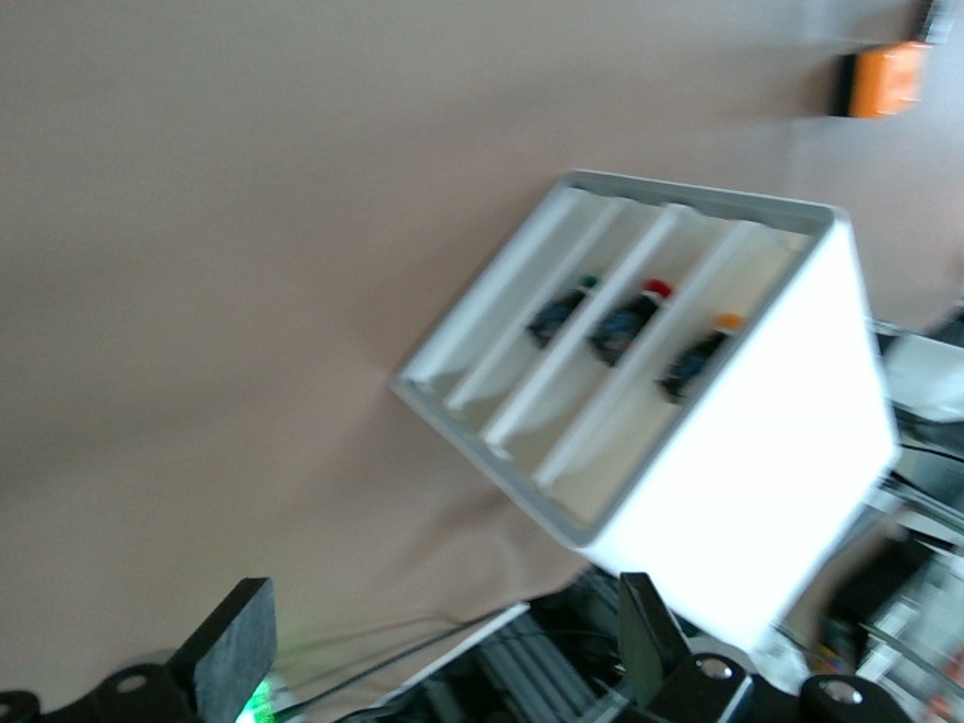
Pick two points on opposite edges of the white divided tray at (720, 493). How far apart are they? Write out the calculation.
Real size ≈ 27.7 cm
Edges: (555, 534), (828, 207)
Size in the image = sqrt((828 - 555)^2 + (534 - 207)^2) = 426 px
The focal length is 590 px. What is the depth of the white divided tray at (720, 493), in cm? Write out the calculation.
Depth = focal length * real size / size in the image = 590 * 27.7 / 426 = 38.4 cm
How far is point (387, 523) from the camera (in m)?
0.645
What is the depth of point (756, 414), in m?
0.400
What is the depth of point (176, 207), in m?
0.424
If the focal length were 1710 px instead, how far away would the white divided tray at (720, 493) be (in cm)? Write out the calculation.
Depth = focal length * real size / size in the image = 1710 * 27.7 / 426 = 111.2 cm
